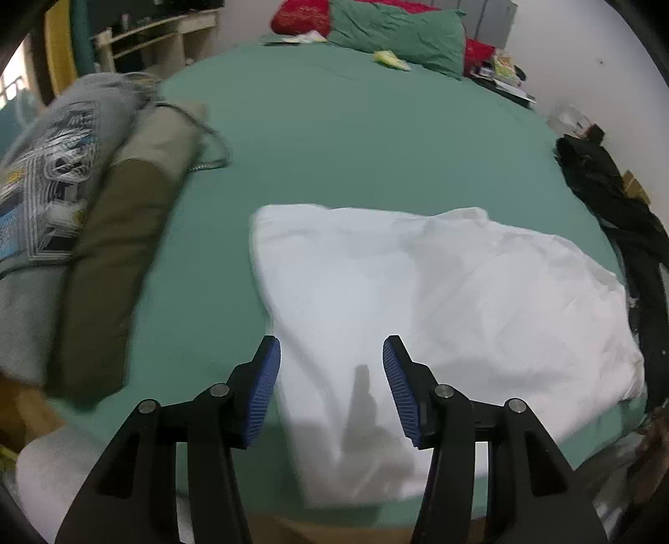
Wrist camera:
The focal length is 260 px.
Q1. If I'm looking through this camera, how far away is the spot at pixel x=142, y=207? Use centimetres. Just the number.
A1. 15.8

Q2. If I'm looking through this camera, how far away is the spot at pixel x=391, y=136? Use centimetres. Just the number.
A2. 31.5

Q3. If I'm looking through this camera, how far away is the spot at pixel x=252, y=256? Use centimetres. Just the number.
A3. 18.5

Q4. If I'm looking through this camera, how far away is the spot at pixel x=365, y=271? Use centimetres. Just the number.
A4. 18.1

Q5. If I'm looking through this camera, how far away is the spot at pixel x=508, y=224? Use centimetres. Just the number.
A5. 25.3

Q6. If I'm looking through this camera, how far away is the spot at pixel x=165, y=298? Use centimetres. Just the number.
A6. 15.9

